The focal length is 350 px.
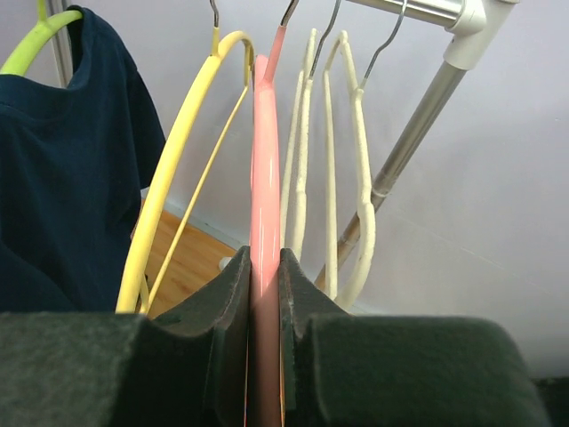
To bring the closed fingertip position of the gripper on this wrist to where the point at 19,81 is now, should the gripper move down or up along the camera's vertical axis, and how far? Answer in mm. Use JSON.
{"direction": "up", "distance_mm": 95}

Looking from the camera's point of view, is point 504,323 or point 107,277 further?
point 504,323

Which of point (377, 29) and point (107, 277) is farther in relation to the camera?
point (377, 29)

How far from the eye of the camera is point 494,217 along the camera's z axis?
19.55 inches

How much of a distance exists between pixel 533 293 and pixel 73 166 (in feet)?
2.09

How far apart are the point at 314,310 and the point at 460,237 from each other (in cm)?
53.1

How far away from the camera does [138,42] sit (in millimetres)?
591

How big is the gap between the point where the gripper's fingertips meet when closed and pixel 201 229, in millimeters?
634

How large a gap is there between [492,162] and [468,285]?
0.742 ft

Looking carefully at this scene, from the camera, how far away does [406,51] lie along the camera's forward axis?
0.43m

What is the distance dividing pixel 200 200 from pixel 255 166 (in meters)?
0.63

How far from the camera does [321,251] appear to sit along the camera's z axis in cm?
68.1

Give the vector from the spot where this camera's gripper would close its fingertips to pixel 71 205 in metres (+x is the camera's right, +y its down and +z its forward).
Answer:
(-0.160, -0.025, 0.121)

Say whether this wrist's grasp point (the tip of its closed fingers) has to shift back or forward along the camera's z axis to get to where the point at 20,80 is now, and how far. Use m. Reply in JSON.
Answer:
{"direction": "forward", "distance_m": 0.050}

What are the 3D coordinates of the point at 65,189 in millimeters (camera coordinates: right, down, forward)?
(-161, -17, 254)

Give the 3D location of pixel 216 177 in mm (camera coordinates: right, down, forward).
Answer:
(-131, -68, 692)

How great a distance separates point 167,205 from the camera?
78.2 cm

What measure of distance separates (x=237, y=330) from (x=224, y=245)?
25.86 inches

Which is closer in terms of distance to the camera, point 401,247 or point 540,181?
point 540,181

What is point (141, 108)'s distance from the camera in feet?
1.55

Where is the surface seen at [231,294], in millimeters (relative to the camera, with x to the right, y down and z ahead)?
(-14, 22, 93)

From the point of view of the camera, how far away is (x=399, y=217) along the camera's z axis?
1.855 feet

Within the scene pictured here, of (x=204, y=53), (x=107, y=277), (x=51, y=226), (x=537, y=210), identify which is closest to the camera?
(x=51, y=226)

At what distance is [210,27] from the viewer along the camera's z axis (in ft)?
1.70

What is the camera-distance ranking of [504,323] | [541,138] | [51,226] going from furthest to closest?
[504,323]
[541,138]
[51,226]

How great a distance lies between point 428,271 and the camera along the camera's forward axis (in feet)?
1.96

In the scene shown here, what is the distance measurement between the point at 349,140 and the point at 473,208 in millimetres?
207
